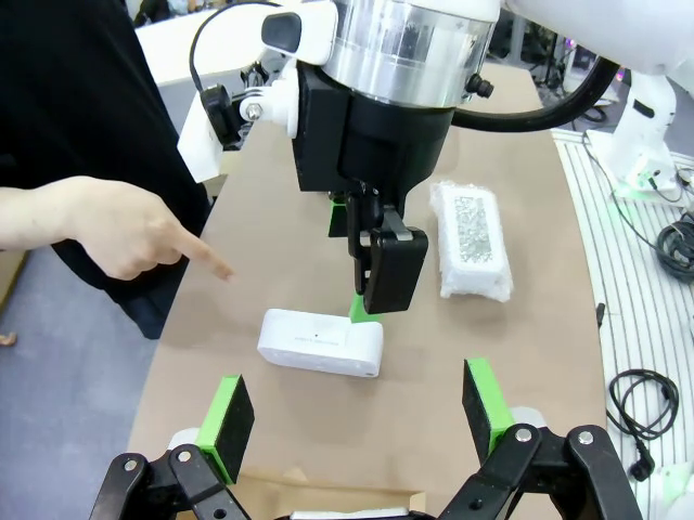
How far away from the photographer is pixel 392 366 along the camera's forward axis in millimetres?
462

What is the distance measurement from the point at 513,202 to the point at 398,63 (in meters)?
0.49

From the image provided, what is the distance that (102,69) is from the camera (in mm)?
421

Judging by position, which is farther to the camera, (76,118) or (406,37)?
(76,118)

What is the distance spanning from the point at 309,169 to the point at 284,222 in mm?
395

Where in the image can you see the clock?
(322, 342)

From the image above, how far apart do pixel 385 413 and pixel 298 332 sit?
5.44 inches

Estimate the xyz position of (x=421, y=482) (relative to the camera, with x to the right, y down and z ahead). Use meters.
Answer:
(0.078, 0.238, 0.384)

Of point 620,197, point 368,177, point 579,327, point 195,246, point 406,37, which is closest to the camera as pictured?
point 406,37

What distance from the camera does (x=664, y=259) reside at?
2.066ft

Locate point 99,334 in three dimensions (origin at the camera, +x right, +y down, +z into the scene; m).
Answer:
(-1.149, 0.313, 1.532)

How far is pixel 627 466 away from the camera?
45.7 centimetres

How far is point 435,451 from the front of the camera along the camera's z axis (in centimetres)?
40.2

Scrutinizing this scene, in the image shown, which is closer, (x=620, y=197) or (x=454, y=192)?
(x=454, y=192)

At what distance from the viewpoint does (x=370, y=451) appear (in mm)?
408

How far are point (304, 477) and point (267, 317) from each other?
186 millimetres

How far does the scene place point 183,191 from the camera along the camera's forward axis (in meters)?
0.67

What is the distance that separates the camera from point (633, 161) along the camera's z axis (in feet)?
2.33
